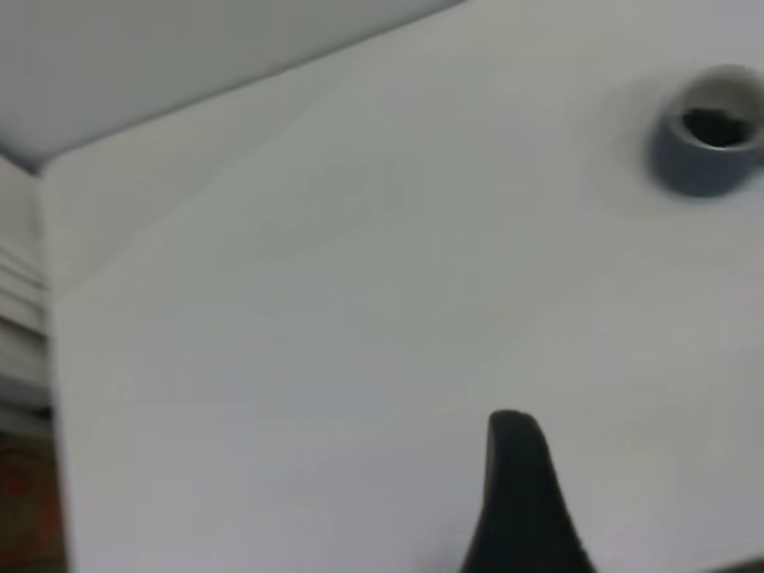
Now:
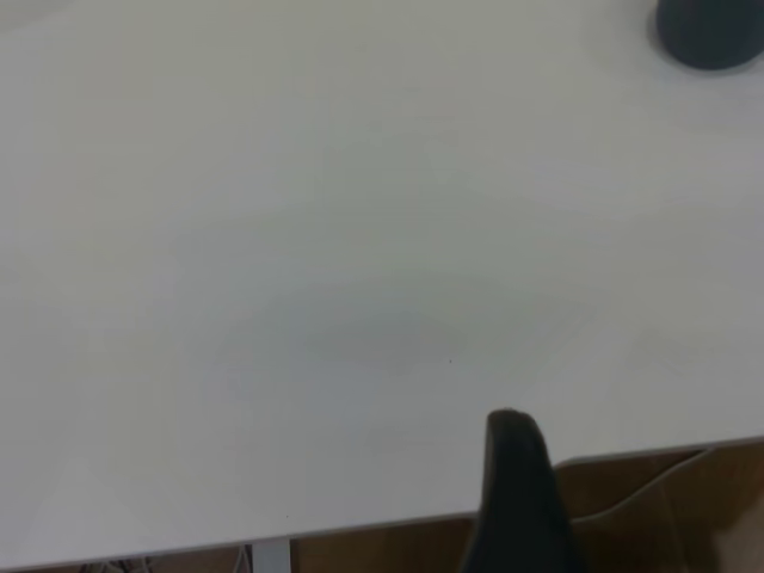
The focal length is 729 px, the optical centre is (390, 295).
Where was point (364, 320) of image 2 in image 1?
[450, 500]
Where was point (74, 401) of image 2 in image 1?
out of view
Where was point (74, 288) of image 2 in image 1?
[211, 512]
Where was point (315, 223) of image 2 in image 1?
[389, 416]
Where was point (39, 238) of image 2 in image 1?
[172, 471]
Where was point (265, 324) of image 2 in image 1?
[370, 517]
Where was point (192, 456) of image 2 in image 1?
out of view
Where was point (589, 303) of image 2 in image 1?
[635, 453]
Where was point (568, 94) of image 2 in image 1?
[580, 248]
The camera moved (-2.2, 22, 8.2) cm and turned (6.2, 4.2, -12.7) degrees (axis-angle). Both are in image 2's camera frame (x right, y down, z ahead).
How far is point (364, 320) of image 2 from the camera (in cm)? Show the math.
In image 1: (450, 500)
Lens distortion: small
With the camera's turn undone = (450, 500) rotated by (-6.2, -4.2, 12.7) degrees = (341, 590)
Disparity in y = 590 - 320 = 270 px
Pixels from centre = 590 - 295 = 295 px
Depth = (focal length × move down - pixels from centre × move ahead) / disparity = (729 × 22 - 295 × 8.2) / 270 = (16038 - 2419) / 270 = 13619 / 270 = 50.4 cm
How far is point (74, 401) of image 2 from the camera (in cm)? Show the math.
In image 1: out of view, so can't triangulate
Depth ≈ 49.5 cm
